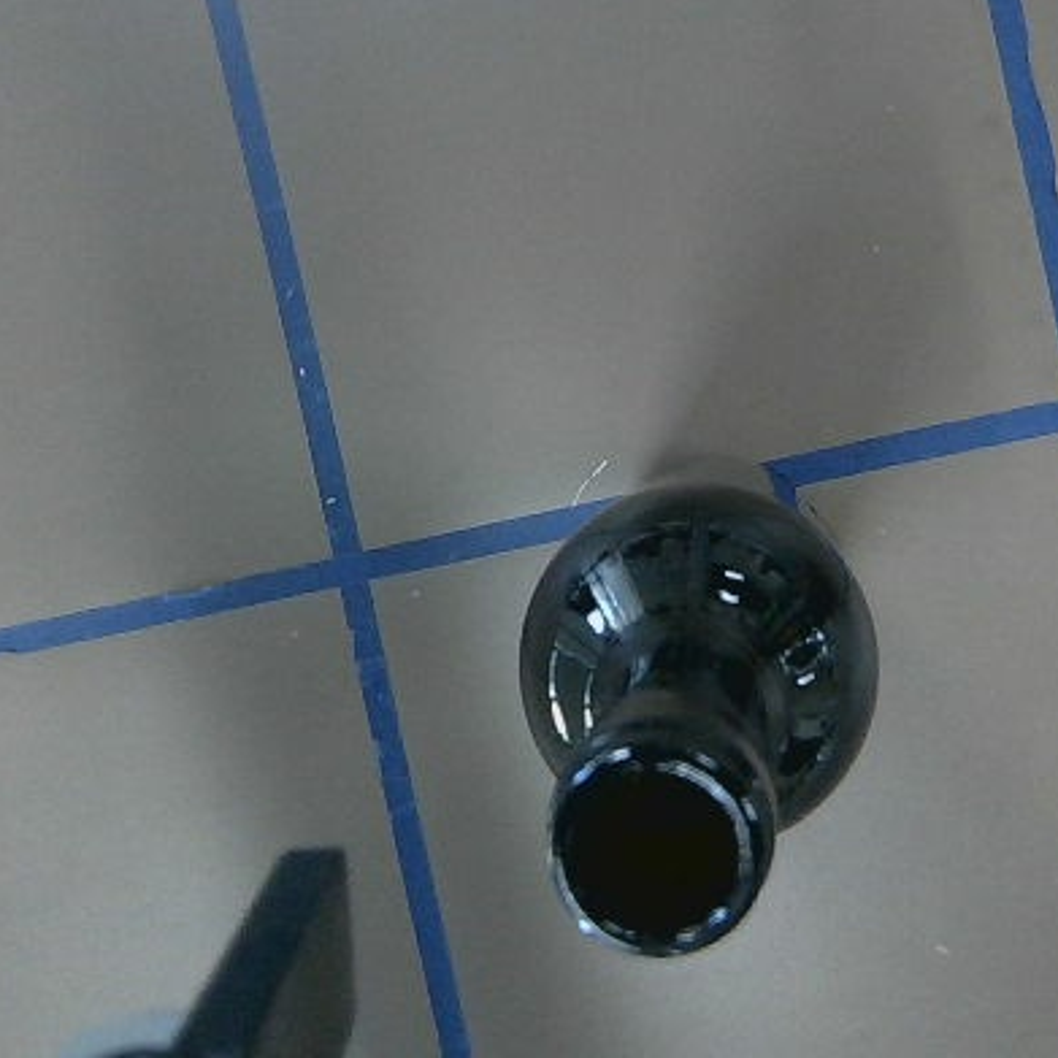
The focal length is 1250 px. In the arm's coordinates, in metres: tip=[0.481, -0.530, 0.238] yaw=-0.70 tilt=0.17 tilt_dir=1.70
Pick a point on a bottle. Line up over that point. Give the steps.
Bottle: at (745, 653)
Where the gripper would land: (723, 870)
Offset right in the image: about 0.001 m
Offset up in the image: about 0.016 m
Image right, in the arm's axes = (cos(yaw), sin(yaw)) = (cos(-0.70), sin(-0.70)) = (0.765, -0.644)
Image up, in the arm's axes = (-sin(yaw), cos(yaw)) = (0.644, 0.765)
Move = offset right * image right + offset up * image up = 0.001 * (0.765, -0.644) + 0.016 * (0.644, 0.765) = (0.011, 0.012) m
New position = tip + move = (0.481, -0.530) + (0.011, 0.012) = (0.492, -0.518) m
Length of the move = sqrt(0.011^2 + 0.012^2) = 0.016 m
Lined up to begin with (within 0.02 m)? 0.016 < 0.02, so yes
